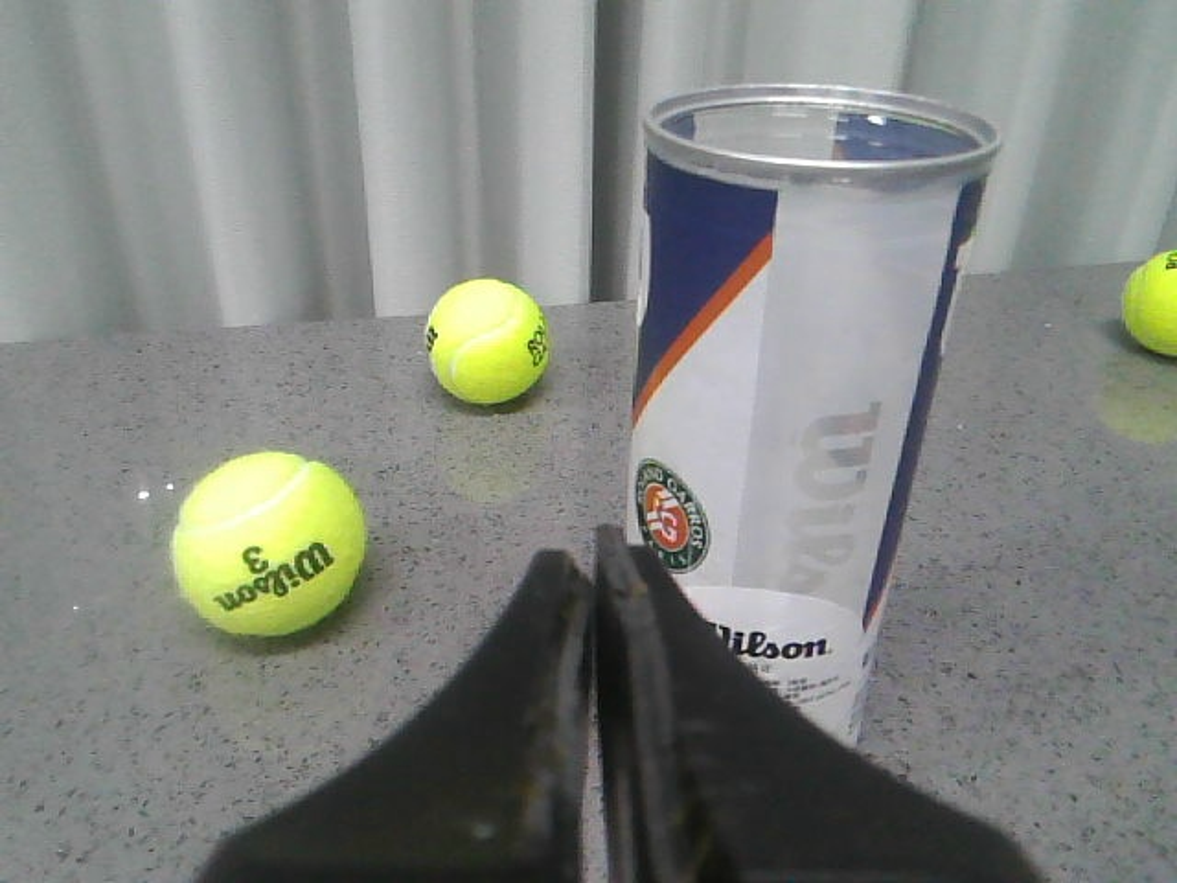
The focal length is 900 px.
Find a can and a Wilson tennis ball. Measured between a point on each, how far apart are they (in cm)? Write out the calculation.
Can: pixel (811, 210), depth ~ 17.2 cm
Wilson tennis ball: pixel (1150, 293), depth ~ 54.6 cm
Gap across the image ~ 29.6 cm
Depth gap = 54.6 - 17.2 = 37.4 cm
Total distance = sqrt(gap across the image**2 + depth gap**2) = sqrt(29.6**2 + 37.4**2) = 47.7 cm
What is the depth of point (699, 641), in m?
0.087
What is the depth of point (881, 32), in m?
0.582
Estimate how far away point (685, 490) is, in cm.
21.4
